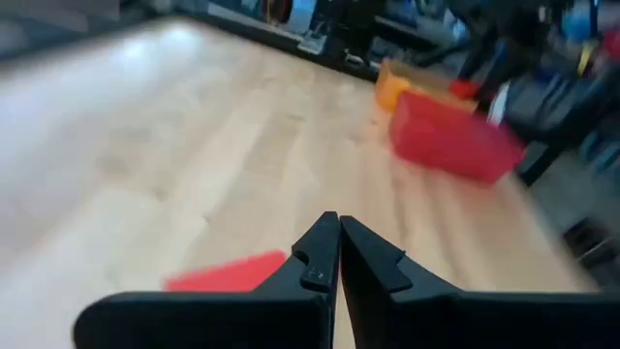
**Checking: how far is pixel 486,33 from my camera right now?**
40.9 cm, roughly.

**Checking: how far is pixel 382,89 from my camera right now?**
I'd say 61.9 cm.

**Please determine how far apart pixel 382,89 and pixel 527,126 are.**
Just about 42.1 cm.

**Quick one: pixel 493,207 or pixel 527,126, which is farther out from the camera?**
Pixel 527,126 is the farther one.

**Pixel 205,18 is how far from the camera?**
71.5 cm from the camera.

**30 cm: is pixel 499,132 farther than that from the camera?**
yes

